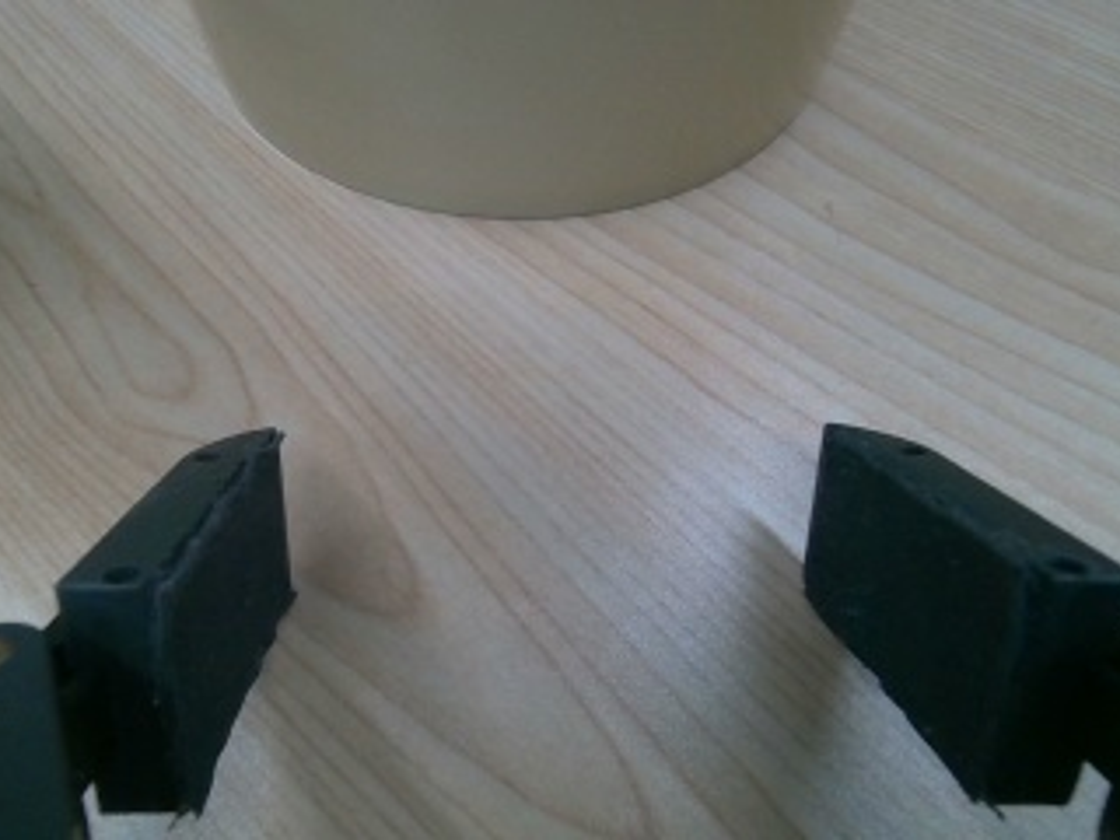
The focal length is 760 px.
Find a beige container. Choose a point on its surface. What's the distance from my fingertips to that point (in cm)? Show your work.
Where the fingertips would meet: pixel (541, 464), depth ≈ 11.2 cm
Beige container: pixel (470, 106), depth ≈ 11.8 cm
Ahead = object depth − fingertip depth = 11.8 − 11.2 = 0.6 cm
Right of the fingertips ≈ -1.1 cm
Down from the fingertips ≈ -5.5 cm
Total distance = √(ahead² + right² + down²) = √(0.6² + (-1.1)² + (-5.5)²) = 5.6 cm
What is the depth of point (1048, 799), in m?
0.064
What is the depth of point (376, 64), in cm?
11.6
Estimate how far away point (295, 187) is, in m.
0.142
